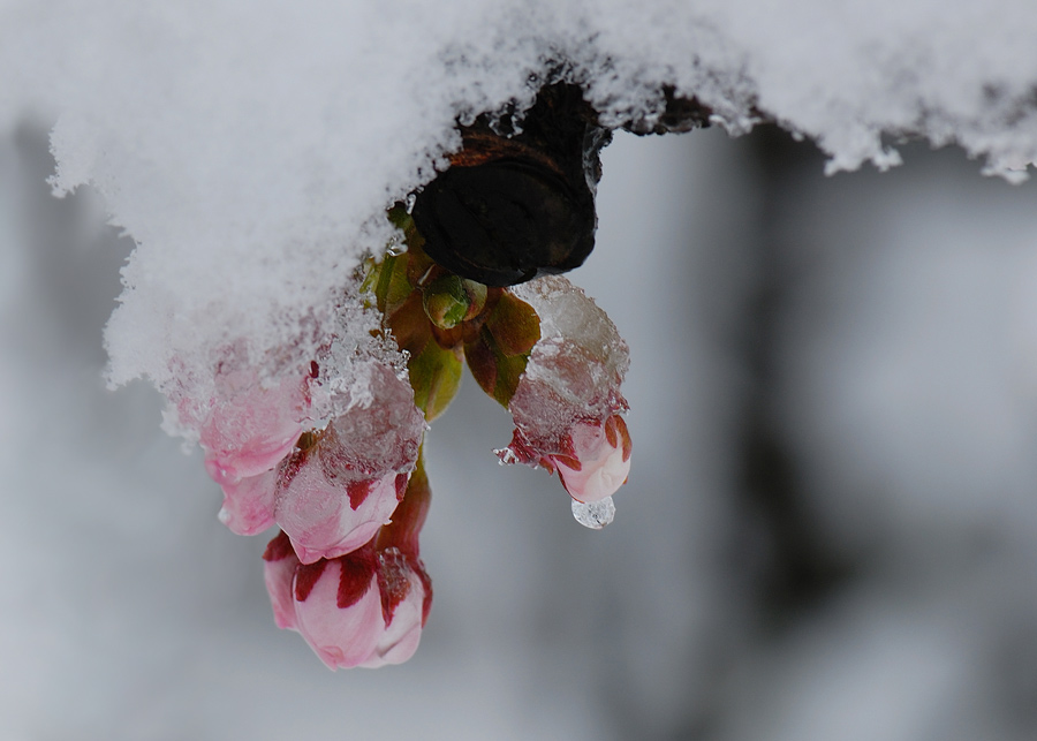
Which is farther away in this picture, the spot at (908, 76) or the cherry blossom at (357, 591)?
The cherry blossom at (357, 591) sits farther back.
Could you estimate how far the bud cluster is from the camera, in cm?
7.9 cm.
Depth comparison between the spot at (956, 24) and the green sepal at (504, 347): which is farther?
The green sepal at (504, 347), I'd say.
